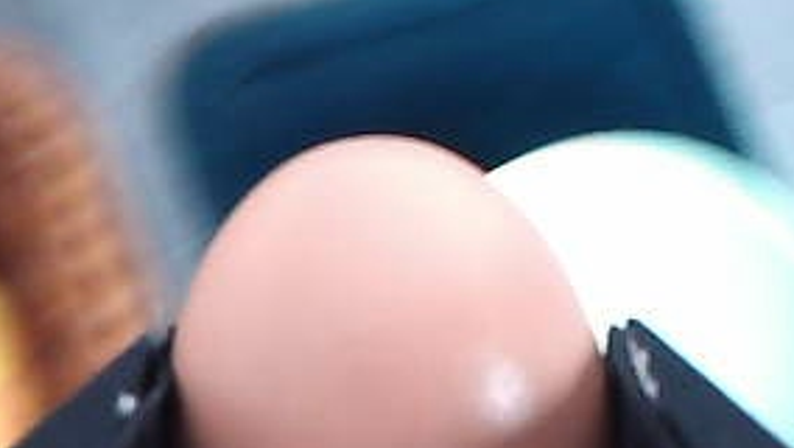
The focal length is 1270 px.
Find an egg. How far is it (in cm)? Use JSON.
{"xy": [390, 376], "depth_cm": 10.2}
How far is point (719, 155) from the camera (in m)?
0.383
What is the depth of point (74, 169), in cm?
27.3
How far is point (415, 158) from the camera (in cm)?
11.9
